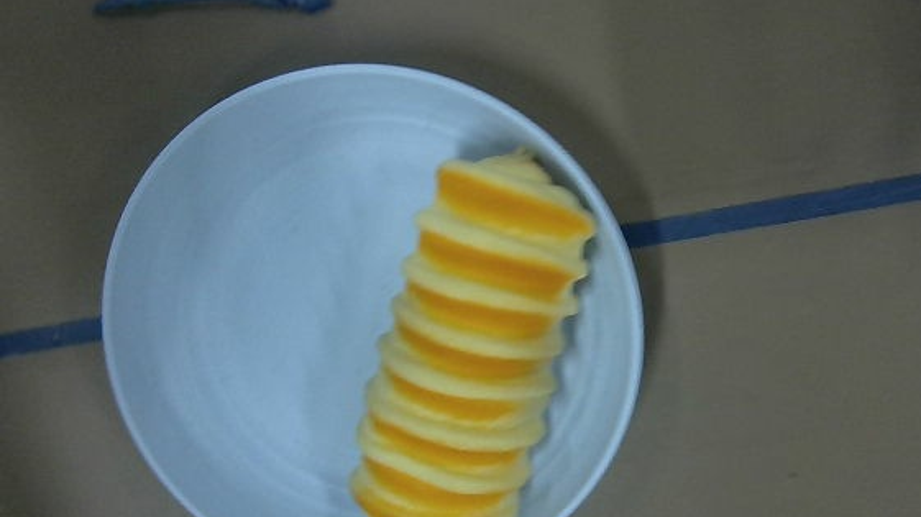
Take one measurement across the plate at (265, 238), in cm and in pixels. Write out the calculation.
Real size ≈ 19.9 cm
Opposite edges: (108, 268), (637, 381)
Size in pixels = sqrt((637 - 108)^2 + (381 - 268)^2) = 541 px
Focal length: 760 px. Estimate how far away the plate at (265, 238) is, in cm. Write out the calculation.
Depth = focal length * real size / size in pixels = 760 * 19.9 / 541 = 28.0 cm
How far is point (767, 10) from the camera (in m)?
0.271
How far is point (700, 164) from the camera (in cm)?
28.5
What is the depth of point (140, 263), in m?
0.287
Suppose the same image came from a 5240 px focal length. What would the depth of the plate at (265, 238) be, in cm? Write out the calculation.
Depth = focal length * real size / size in pixels = 5240 * 19.9 / 541 = 192.7 cm
